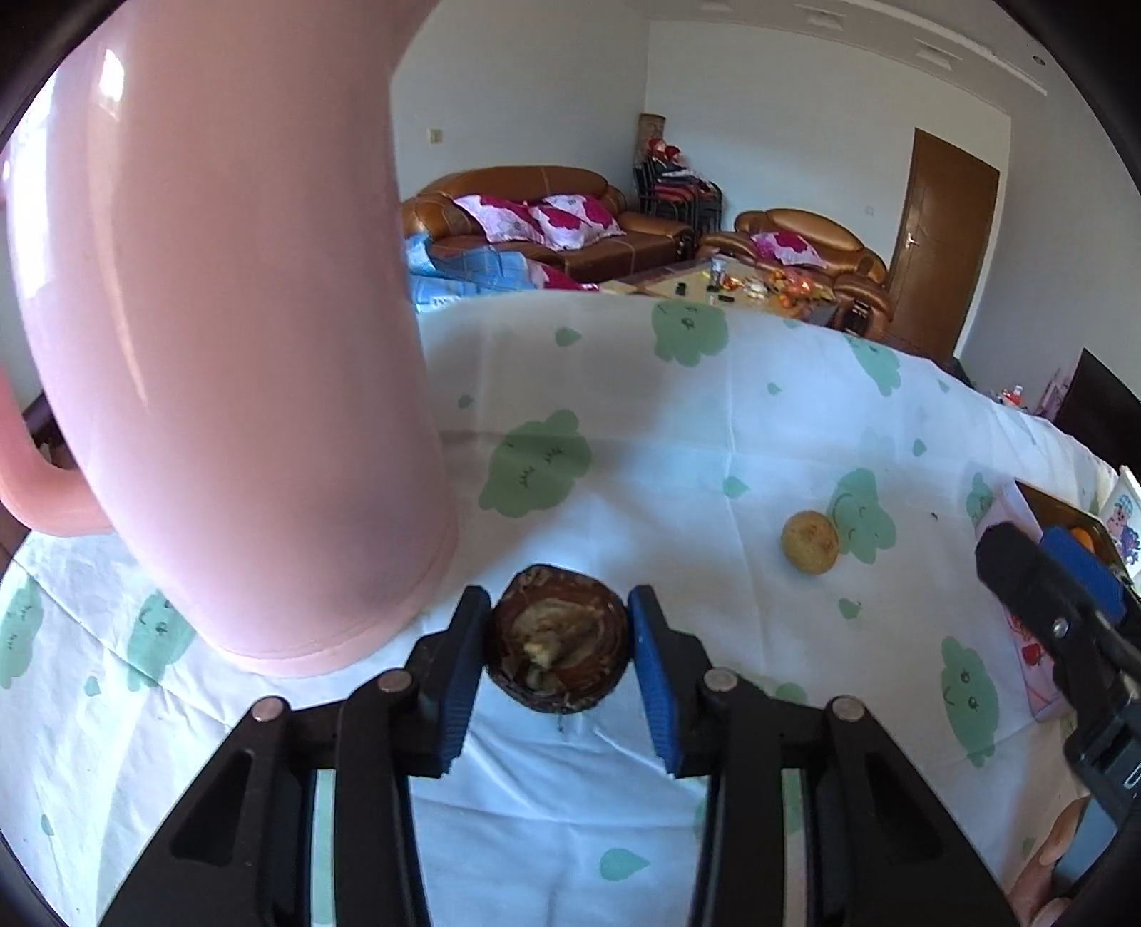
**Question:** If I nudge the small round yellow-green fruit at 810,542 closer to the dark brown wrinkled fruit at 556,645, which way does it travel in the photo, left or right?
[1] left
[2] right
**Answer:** 1

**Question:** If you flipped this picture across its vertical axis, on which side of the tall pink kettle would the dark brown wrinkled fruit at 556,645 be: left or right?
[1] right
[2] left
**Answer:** 2

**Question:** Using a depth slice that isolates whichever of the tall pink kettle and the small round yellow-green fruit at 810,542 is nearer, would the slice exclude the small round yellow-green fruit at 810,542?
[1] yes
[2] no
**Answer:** 1

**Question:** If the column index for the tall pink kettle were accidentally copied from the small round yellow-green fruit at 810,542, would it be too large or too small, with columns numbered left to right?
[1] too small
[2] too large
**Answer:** 2

